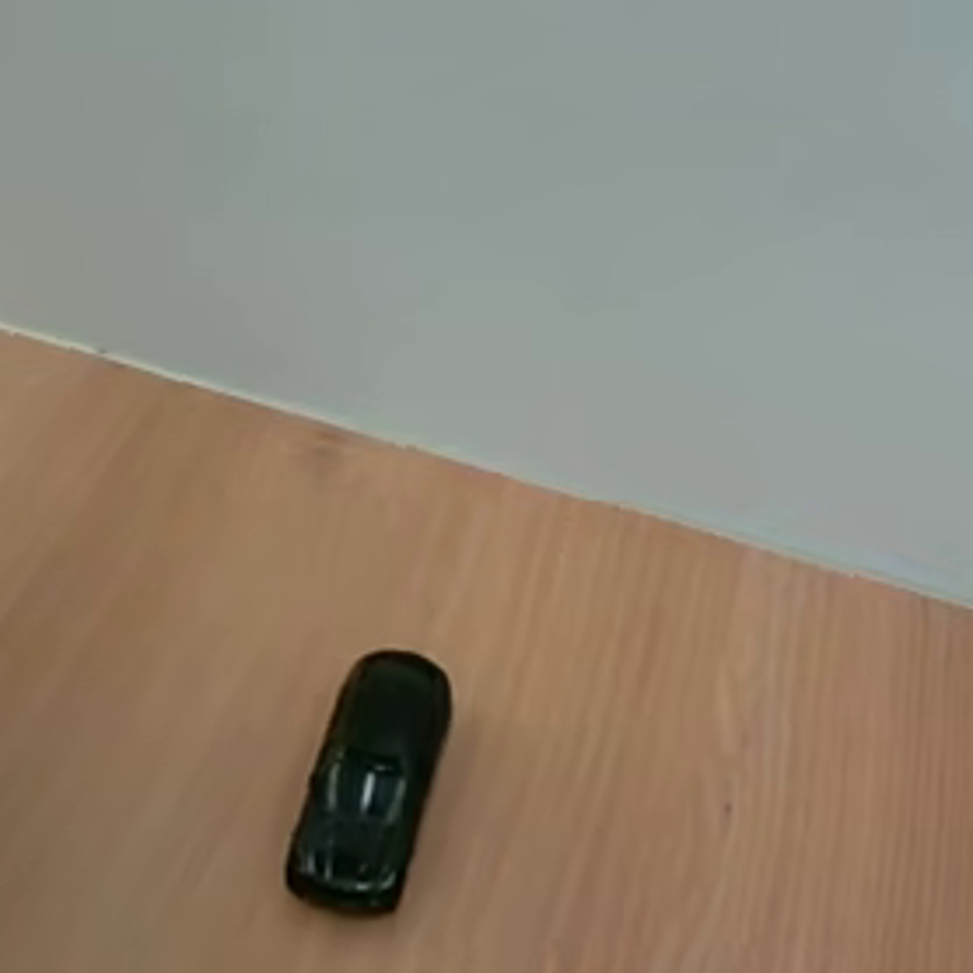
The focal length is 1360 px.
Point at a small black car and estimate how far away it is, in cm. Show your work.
Position in the image: (362, 806)
Edges: (316, 765), (424, 795)
Size in pixels = √((424 - 316)² + (795 - 765)²) = 112 px
True size ≈ 2.6 cm
Distance = focal length × true size / size in pixels = 1360 × 2.6 / 112 = 31.6 cm
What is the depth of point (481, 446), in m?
0.408
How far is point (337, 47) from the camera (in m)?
0.324
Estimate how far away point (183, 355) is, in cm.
40.6
